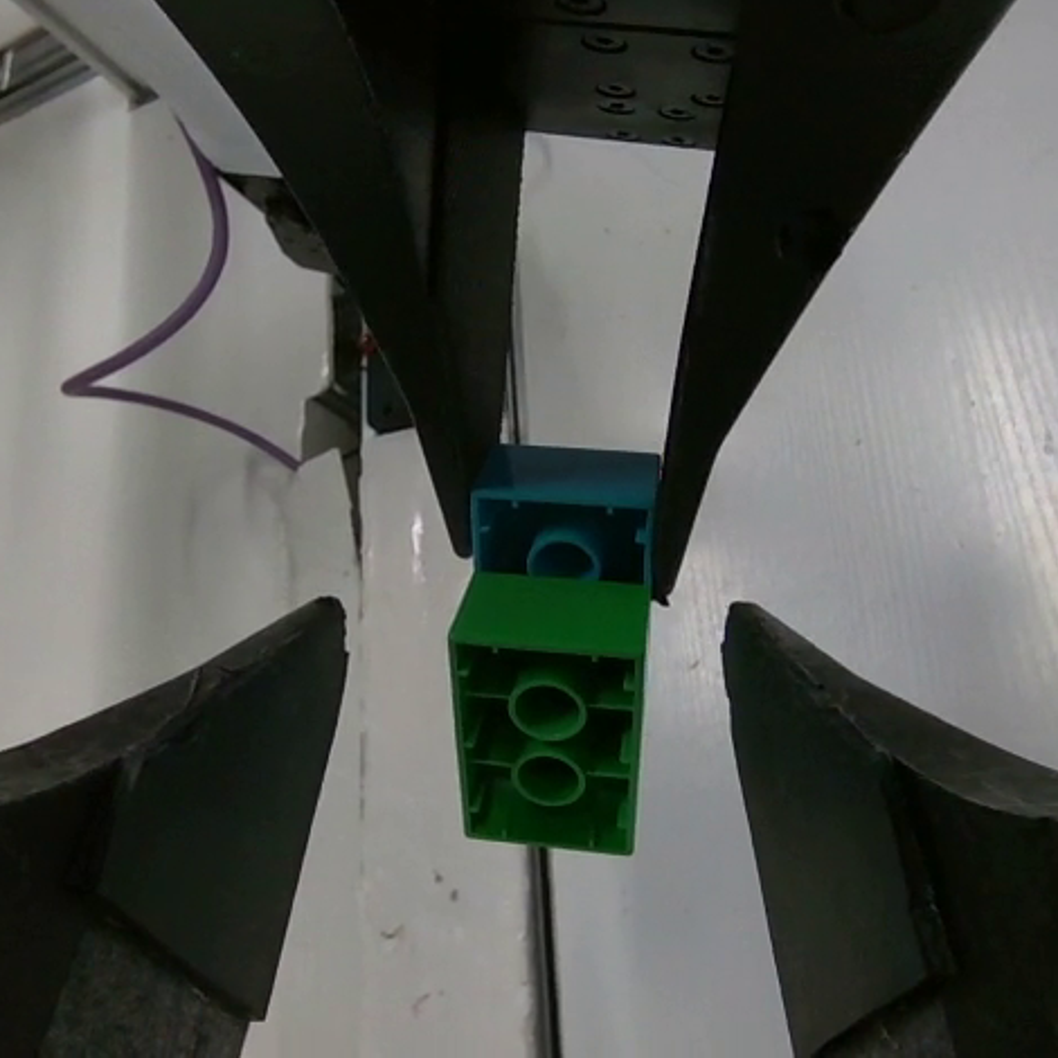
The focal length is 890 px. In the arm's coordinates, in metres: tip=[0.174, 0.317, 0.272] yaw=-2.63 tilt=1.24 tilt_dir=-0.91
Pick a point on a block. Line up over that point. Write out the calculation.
Block: at (557, 512)
Going straight down, the gripper lands at: (530, 622)
Gap right in the image ≈ 0.005 m
Gap up in the image ≈ 0.019 m
Image right, in the arm's axes = (cos(yaw), sin(yaw)) = (cos(-2.63), sin(-2.63)) = (-0.872, -0.490)
Image up, in the arm's axes = (-sin(yaw), cos(yaw)) = (0.490, -0.872)
Move = gap right × image right + gap up × image up = 0.005 × (-0.872, -0.490) + 0.019 × (0.490, -0.872) = (0.005, -0.019) m
Target = tip + move = (0.174, 0.317) + (0.005, -0.019) = (0.179, 0.298) m
Length of the move = √(0.005² + (-0.019)²) = 0.01965 m
Lined up to begin with (within 0.02 m)? 0.01965 < 0.02, so yes
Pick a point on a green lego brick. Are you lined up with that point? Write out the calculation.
Green lego brick: at (548, 651)
Going straight down, the gripper lands at: (530, 622)
Gap right in the image ≈ 0.006 m
Gap up in the image ≈ -0.007 m
Image right, in the arm's axes = (cos(yaw), sin(yaw)) = (cos(-2.63), sin(-2.63)) = (-0.872, -0.490)
Image up, in the arm's axes = (-sin(yaw), cos(yaw)) = (0.490, -0.872)
Move = gap right × image right + gap up × image up = 0.006 × (-0.872, -0.490) + (-0.007) × (0.490, -0.872) = (-0.009, 0.003) m
Target = tip + move = (0.174, 0.317) + (-0.009, 0.003) = (0.165, 0.320) m
Length of the move = √((-0.009)² + 0.003²) = 0.009 m
Lined up (within 0.02 m)? 0.009 < 0.02, so yes
